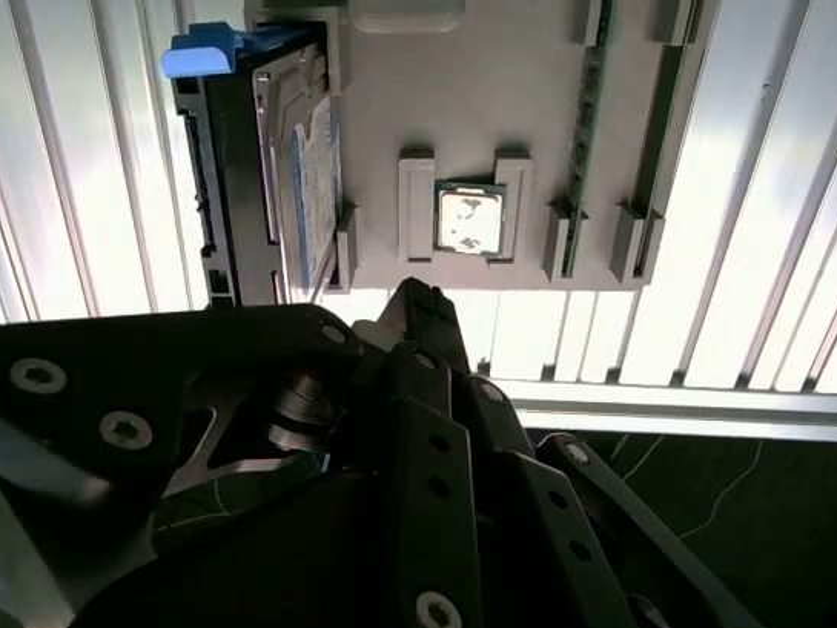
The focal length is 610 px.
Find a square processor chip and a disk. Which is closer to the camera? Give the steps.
Square processor chip: pixel (469, 218), depth: about 31.2 cm
Disk: pixel (292, 168), depth: about 19.5 cm
Depths: 19.5 < 31.2
Answer: disk
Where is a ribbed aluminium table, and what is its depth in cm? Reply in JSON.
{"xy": [40, 152], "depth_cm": 32.1}
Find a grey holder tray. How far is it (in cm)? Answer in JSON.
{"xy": [502, 94], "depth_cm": 28.8}
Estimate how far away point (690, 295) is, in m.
0.35
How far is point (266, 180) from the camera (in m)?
0.17
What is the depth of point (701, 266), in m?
0.34
